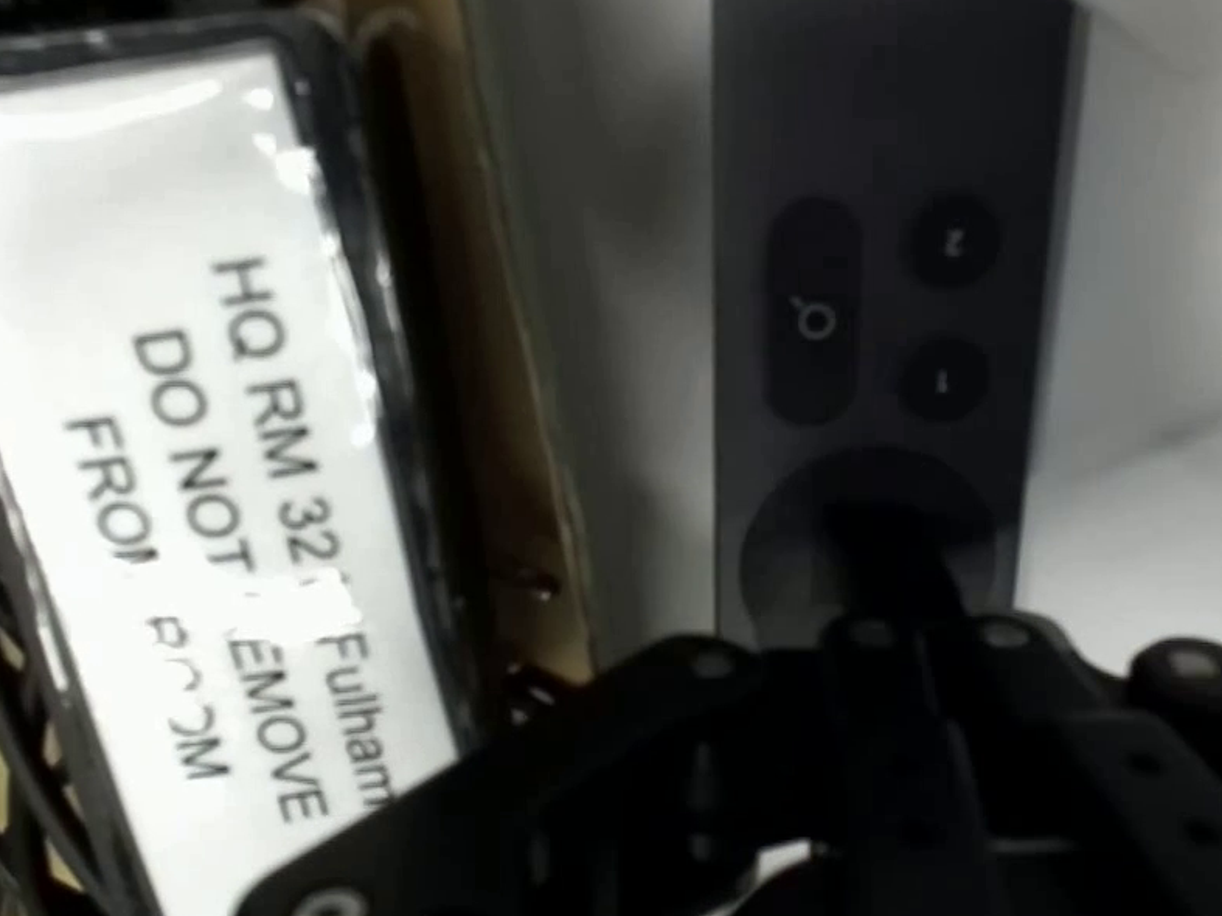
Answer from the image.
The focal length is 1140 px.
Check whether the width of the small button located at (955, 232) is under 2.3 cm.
yes
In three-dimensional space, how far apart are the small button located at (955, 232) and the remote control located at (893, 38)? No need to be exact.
roughly 3 cm
